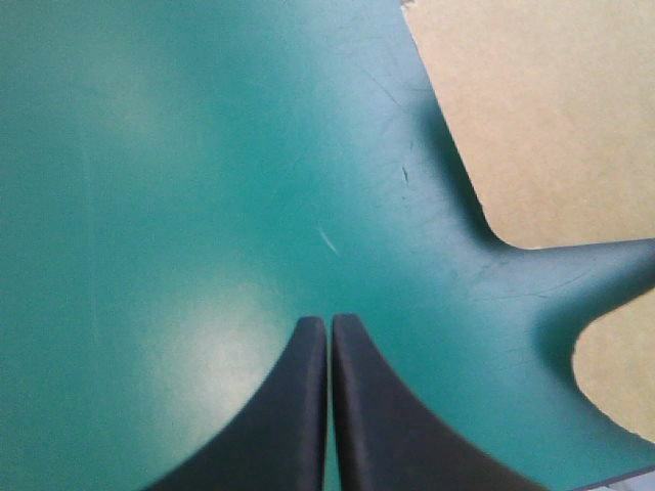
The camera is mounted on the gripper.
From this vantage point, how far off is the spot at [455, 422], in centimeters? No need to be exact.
25 cm
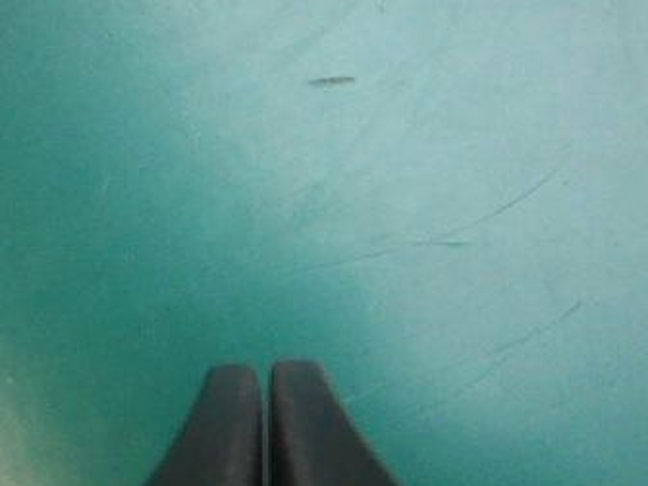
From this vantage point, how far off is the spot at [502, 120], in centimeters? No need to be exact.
19 cm
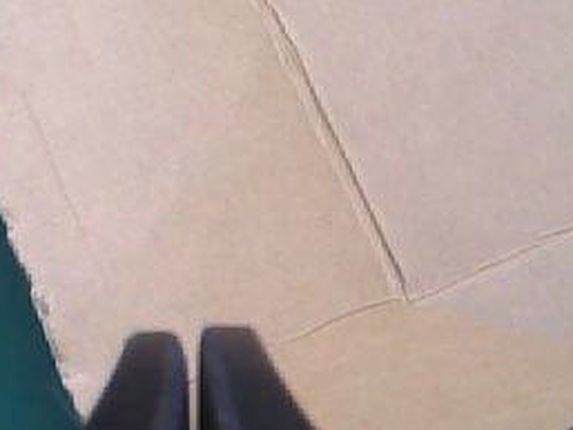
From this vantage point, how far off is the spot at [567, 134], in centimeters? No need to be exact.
31 cm
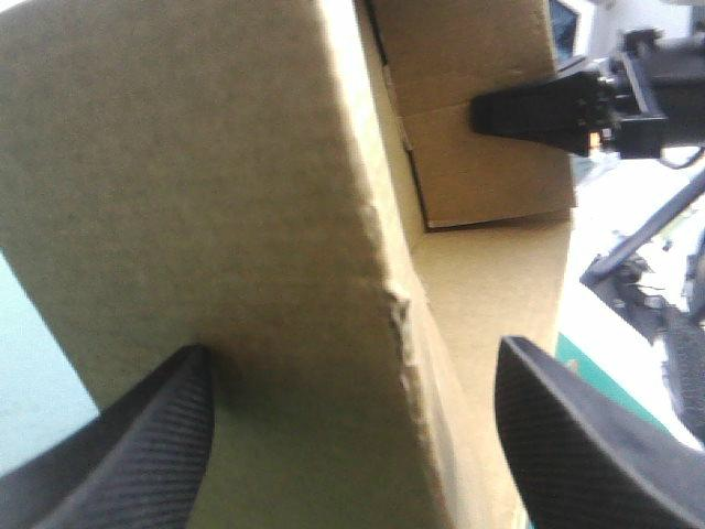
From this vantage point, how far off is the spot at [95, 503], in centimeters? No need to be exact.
7 cm
